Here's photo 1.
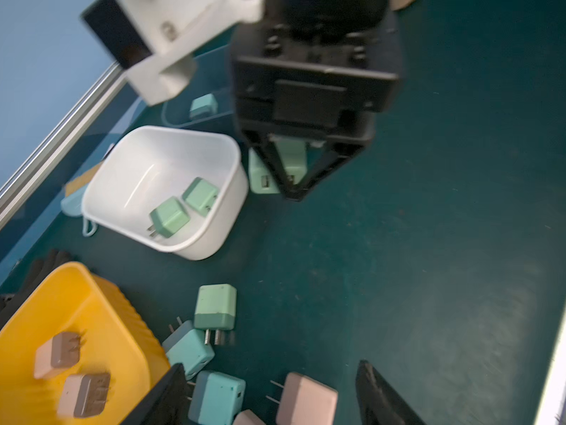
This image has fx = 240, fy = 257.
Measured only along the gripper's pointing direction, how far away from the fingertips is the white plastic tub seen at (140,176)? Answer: ~13.6 in.
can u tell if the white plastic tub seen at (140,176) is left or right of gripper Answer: Left.
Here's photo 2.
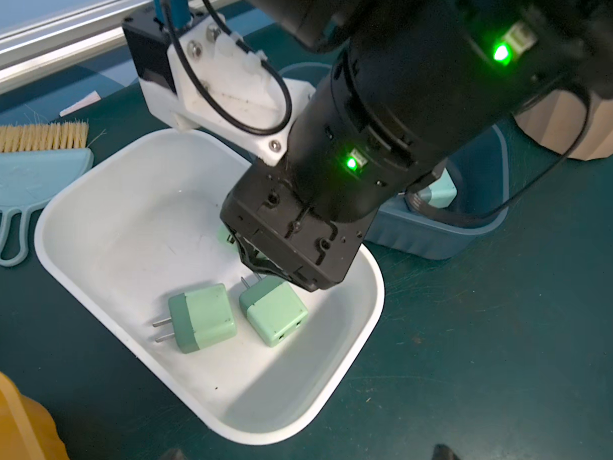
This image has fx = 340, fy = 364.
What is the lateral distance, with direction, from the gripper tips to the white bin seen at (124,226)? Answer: Left by 6.5 in.
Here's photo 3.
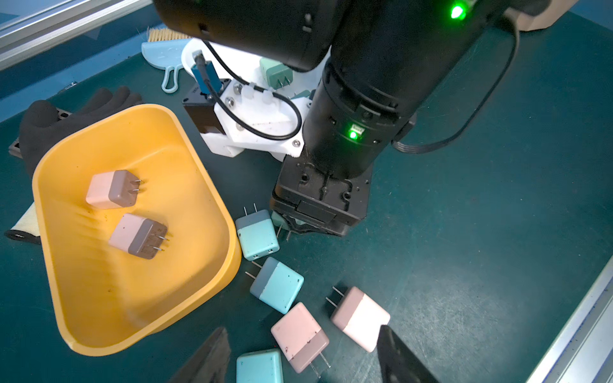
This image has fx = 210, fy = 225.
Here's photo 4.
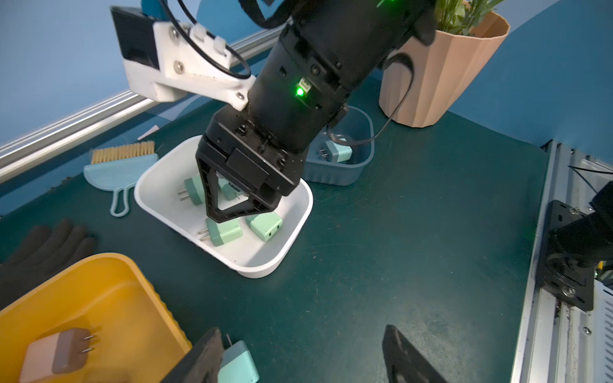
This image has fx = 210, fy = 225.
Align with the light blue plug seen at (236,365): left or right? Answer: Left.
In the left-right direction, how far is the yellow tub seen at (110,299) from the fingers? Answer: Left by 10.0 in.
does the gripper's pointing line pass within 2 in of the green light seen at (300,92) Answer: No.
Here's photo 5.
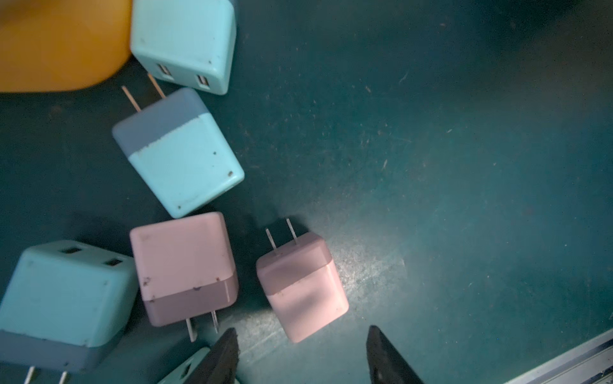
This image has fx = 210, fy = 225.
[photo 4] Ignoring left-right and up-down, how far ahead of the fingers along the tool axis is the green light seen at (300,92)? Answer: ~3.1 in.
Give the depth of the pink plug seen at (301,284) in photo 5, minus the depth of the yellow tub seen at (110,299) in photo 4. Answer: -6.6 in.
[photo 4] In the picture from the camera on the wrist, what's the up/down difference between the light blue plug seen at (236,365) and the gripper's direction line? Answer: Down by 6.5 in.
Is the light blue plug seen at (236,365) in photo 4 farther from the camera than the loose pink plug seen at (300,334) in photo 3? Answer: Yes.
